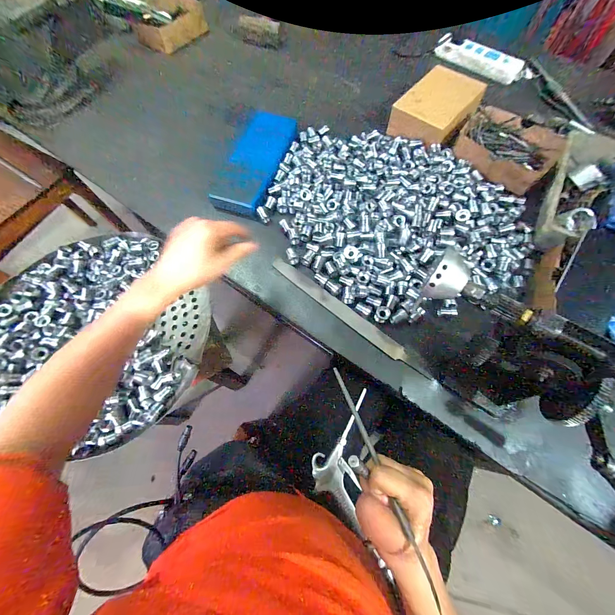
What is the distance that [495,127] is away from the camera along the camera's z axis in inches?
21.78

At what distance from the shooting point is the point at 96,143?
720 mm

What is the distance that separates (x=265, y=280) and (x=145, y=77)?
2.447 feet

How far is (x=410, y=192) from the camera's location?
494 millimetres

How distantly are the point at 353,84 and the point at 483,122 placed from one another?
440 mm

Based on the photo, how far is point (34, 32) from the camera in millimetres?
566

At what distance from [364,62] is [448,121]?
0.42 meters

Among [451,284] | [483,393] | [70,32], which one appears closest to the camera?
[451,284]

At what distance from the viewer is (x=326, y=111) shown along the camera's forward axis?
0.87 meters

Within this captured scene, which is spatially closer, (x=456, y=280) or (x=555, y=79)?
(x=456, y=280)

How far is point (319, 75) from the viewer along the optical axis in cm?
83.0

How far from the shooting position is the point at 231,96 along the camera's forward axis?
0.87m

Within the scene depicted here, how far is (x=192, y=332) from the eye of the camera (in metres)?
0.47

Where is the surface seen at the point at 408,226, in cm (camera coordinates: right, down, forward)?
(17.2, -13.7, 46.5)

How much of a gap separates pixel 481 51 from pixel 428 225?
0.56 metres

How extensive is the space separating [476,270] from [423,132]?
0.31m

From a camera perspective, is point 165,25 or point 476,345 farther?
point 165,25

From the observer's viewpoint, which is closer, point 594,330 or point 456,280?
point 456,280

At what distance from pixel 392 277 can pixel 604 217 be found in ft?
1.16

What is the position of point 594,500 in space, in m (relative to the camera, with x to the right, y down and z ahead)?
(0.360, 0.241, 0.343)

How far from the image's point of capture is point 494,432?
36.9cm

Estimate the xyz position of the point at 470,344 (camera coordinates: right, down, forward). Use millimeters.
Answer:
(234, 53, 394)

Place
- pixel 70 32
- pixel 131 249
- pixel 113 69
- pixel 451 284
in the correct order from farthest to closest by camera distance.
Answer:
pixel 113 69 → pixel 70 32 → pixel 131 249 → pixel 451 284
